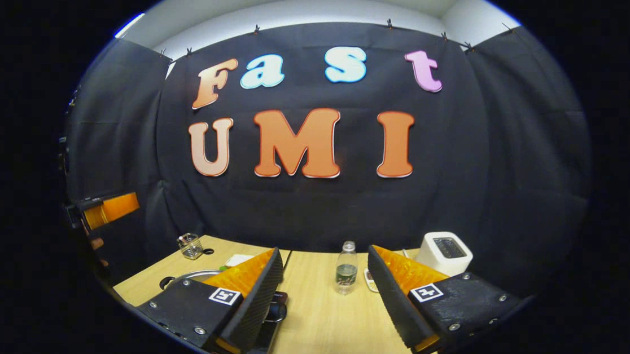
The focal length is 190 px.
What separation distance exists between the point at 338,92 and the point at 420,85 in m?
0.407

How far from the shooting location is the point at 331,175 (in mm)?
714

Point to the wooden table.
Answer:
[320, 313]

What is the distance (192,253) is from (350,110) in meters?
0.964

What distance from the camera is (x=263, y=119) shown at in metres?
0.698

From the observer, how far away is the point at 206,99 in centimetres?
73.0

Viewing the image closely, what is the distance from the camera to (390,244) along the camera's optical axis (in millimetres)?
739

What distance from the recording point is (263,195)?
0.757m

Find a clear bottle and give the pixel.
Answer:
(346,268)

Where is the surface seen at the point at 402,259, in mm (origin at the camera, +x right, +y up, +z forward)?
(62, -69, 107)

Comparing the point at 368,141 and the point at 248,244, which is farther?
the point at 248,244

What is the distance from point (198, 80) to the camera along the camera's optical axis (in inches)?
28.05

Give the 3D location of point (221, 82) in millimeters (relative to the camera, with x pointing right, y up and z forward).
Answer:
(-486, 546, 713)

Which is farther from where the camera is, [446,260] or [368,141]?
[368,141]

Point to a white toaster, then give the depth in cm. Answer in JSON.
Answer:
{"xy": [443, 253], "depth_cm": 37.1}

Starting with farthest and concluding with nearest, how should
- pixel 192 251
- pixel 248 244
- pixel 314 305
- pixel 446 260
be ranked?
pixel 248 244 → pixel 192 251 → pixel 314 305 → pixel 446 260

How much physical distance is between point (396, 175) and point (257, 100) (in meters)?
0.698

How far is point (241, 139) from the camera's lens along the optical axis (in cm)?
73.1

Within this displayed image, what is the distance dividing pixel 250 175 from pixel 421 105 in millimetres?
840

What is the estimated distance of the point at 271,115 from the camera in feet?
2.274
